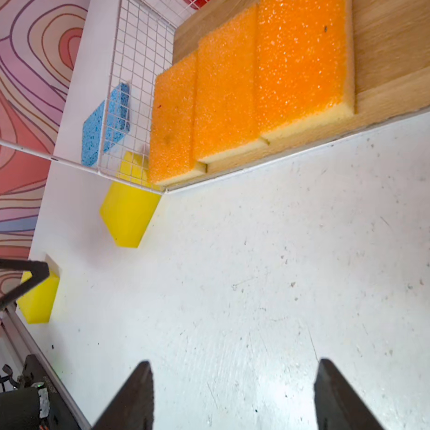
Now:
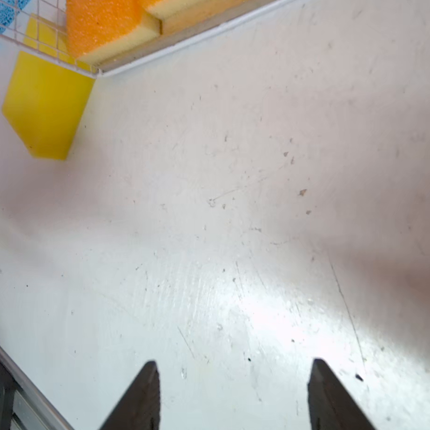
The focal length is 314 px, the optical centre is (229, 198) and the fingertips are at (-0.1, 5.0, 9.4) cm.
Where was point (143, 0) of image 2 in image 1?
[196, 156]
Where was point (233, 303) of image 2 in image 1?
[246, 364]
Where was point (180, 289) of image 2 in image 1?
[210, 352]
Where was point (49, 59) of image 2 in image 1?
[134, 185]
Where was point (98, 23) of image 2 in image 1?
[168, 166]
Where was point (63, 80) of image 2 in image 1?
[142, 195]
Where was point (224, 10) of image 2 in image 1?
[244, 162]
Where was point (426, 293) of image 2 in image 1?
[370, 362]
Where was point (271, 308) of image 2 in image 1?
[272, 370]
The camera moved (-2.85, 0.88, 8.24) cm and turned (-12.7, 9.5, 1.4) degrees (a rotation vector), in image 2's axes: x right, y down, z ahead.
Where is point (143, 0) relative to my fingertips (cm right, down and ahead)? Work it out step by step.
In image 1: (196, 156)
Lens distortion: small, but non-square pixels can throw off triangulation
Depth ≈ 17.1 cm
Right of the camera ≈ -4.7 cm
Down from the camera ≈ -10.2 cm
Offset = (right, down, depth) − fingertips = (-4.7, -10.2, 17.1) − (-0.1, 5.0, 9.4) = (-4.6, -15.2, 7.7) cm
Between the fingers? no
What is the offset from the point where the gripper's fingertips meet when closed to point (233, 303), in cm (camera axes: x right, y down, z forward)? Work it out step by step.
In image 1: (246, 364)
Lens distortion: small
Without the rotation = (246, 364) rotated by (12.7, -9.5, -1.4) degrees = (197, 284)
Shift in x = 197 − 233 = -36 px
Pixels from centre = 197 − 229 = -32 px
Depth = (focal length × move right − pixels from centre × move ahead) / shift = (314 × (-2.85) − (-32) × 8.24) / (-36) = (-894.9 − (-263.68)) / (-36) = -631.22 / (-36) = 17.5 cm
Right of the camera ≈ 0.2 cm
Down from the camera ≈ 5.5 cm
Offset = (right, down, depth) − fingertips = (0.2, 5.5, 17.5) − (-0.1, 5.0, 9.4) = (0.3, 0.5, 8.1) cm
Between the fingers? no
